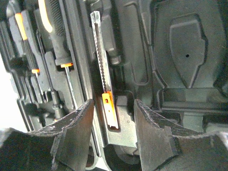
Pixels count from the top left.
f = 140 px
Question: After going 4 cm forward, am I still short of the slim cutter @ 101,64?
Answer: no

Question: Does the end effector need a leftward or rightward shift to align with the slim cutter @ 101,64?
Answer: left

